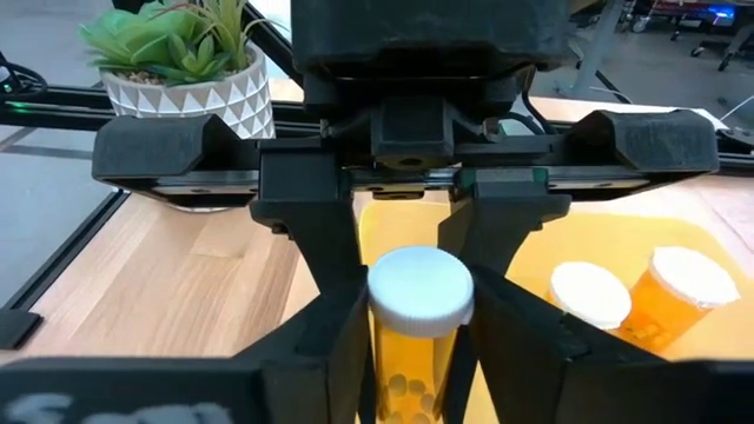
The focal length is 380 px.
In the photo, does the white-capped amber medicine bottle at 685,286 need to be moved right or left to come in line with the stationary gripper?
Left
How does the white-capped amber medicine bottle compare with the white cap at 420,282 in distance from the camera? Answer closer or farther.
Farther
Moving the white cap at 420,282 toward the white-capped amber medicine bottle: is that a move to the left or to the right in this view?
Right
